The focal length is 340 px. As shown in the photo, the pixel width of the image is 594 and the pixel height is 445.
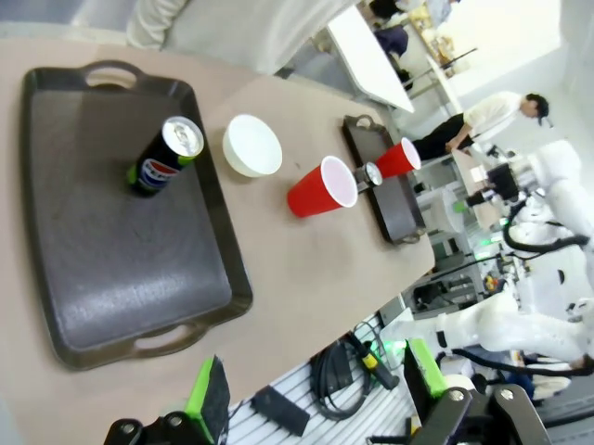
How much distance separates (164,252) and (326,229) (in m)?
0.42

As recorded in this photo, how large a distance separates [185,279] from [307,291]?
0.904ft

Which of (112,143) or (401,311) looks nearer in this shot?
(112,143)

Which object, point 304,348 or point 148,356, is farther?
point 304,348

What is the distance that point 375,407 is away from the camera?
0.87 meters

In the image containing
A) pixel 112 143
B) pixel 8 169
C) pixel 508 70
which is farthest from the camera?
pixel 508 70

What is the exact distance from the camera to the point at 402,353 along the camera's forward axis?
974 mm

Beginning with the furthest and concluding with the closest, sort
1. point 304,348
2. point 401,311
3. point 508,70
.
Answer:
point 508,70 > point 401,311 > point 304,348

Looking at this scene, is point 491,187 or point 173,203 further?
point 491,187

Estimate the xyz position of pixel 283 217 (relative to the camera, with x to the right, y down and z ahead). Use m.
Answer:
(-0.013, -0.024, 0.661)

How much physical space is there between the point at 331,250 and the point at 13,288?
0.63 meters

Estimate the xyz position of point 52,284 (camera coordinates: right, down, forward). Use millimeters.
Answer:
(-261, 60, 303)

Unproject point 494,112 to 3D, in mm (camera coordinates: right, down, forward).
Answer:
(1569, -901, 2153)

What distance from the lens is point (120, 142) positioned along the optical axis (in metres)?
0.43

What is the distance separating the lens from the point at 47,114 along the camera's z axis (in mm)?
341

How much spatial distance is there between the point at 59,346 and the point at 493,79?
4252mm

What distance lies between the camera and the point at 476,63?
319.8cm

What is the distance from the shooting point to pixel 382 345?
37.99 inches

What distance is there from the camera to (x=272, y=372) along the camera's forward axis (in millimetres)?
507

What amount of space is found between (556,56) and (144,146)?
14.369ft

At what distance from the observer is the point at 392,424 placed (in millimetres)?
892

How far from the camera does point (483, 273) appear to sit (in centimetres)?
234.1

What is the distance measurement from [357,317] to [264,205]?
1.100 feet
